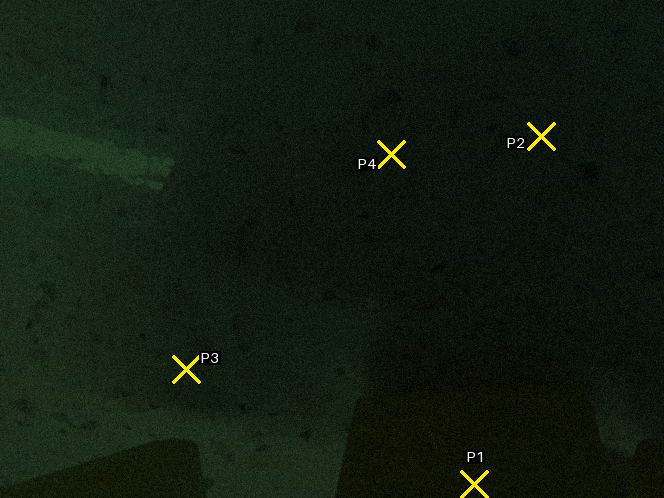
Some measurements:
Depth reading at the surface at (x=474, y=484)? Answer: Its depth is about 0.079 metres.
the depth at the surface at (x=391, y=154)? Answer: The camera is 0.084 metres from the surface at (x=391, y=154).
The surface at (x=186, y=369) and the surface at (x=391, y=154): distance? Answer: They're about 0.046 metres apart.
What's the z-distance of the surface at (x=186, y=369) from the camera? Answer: I'd say 0.106 metres.
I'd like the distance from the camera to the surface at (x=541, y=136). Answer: It's roughly 0.080 metres from the lens.
